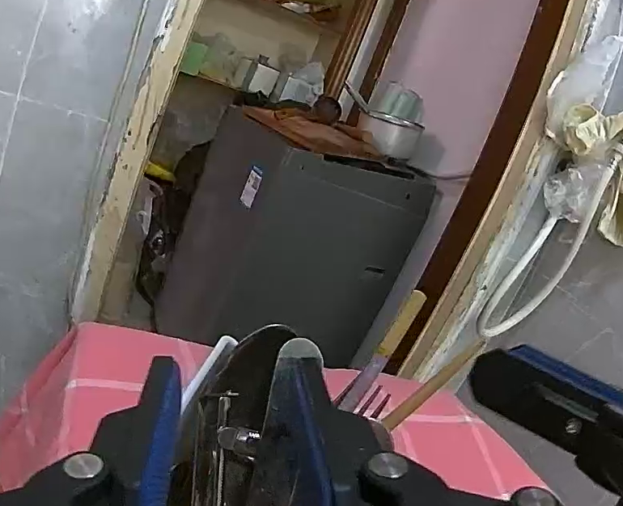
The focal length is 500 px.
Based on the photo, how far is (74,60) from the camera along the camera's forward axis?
573 mm

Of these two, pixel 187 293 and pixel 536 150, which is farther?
pixel 187 293

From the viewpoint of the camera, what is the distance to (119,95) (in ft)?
2.032

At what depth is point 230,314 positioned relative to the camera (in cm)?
128.5

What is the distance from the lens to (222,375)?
0.597ft

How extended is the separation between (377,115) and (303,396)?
53.71 inches

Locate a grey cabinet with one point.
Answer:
[292,247]

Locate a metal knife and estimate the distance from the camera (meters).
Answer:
(272, 482), 0.168 meters

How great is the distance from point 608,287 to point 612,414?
87.4 cm

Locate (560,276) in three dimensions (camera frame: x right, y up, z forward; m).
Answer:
(0.498, -0.048, 0.905)

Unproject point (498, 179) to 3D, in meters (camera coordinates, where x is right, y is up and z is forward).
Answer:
(0.394, 0.150, 0.982)

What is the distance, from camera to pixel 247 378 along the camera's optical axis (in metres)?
0.187

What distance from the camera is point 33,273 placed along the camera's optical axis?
67.8cm

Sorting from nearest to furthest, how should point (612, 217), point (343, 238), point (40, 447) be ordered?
point (40, 447), point (612, 217), point (343, 238)

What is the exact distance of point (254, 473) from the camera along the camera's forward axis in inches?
6.51

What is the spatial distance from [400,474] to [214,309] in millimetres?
1269

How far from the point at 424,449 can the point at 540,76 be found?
0.805 metres

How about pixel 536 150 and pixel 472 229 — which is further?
pixel 472 229

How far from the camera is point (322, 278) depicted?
1.332 meters
